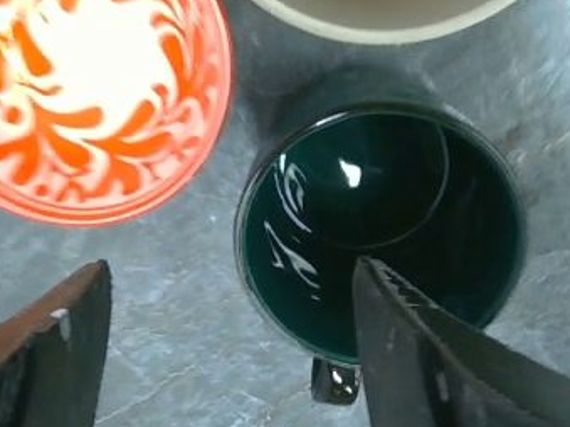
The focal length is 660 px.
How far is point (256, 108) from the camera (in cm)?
27.6
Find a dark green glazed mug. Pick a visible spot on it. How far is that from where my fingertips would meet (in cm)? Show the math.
Where the fingertips would meet: at (232, 275), depth ≈ 14.9 cm
Dark green glazed mug: at (367, 168), depth ≈ 27.6 cm
Ahead = object depth − fingertip depth = 27.6 − 14.9 = 12.7 cm
Right of the fingertips ≈ 5.5 cm
Down from the fingertips ≈ -2.8 cm
Total distance = √(ahead² + right² + down²) = √(12.7² + 5.5² + (-2.8)²) = 14.1 cm
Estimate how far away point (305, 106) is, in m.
0.238
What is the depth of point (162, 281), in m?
0.310
